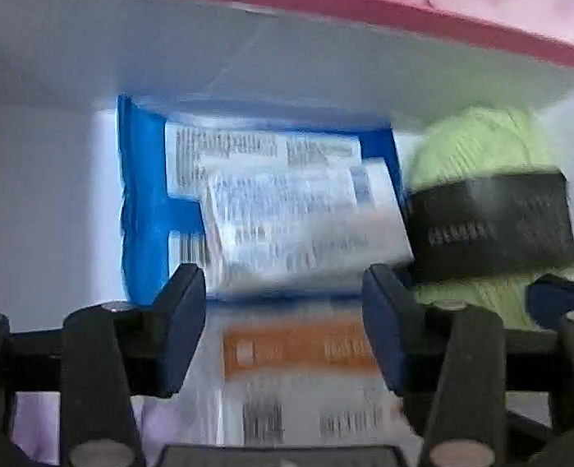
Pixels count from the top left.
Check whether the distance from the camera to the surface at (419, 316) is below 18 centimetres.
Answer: yes
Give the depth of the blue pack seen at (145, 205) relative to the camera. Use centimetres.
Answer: 21.7
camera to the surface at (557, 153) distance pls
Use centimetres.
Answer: 26.8
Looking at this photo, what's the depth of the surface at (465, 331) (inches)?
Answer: 3.8
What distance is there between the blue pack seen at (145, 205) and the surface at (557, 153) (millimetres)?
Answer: 187
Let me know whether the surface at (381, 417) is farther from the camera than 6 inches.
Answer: yes
